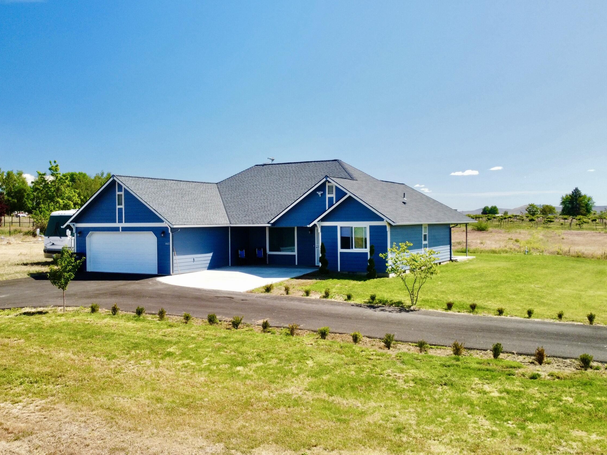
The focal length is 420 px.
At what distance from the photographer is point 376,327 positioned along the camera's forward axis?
12.1 m

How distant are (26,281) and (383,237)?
18462mm

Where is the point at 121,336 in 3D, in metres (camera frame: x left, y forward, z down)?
(4.80, 11.01, 2.87)

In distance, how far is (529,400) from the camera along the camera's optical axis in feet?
23.2

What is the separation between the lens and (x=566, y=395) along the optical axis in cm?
726

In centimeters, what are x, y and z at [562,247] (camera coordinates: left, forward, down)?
(-2328, 3760, 178)

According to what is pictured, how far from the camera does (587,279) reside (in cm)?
2148

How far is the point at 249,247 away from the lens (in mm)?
28447

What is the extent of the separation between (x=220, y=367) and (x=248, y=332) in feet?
8.72

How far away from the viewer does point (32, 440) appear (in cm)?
595

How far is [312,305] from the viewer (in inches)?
593

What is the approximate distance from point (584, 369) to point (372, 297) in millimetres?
7794

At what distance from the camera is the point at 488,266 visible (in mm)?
26488

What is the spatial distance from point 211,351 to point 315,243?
16.4 meters

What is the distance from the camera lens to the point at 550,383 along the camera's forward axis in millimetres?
7781

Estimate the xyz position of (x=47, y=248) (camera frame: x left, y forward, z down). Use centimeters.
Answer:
(1808, 2938, 147)

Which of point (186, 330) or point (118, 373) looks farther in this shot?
point (186, 330)

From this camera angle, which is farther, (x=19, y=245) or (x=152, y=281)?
(x=19, y=245)

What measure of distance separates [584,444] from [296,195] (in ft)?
78.7

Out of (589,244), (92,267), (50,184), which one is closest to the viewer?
(92,267)

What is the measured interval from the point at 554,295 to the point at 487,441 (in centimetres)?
1400

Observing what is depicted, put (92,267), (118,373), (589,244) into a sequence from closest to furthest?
1. (118,373)
2. (92,267)
3. (589,244)

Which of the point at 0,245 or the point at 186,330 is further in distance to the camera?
the point at 0,245
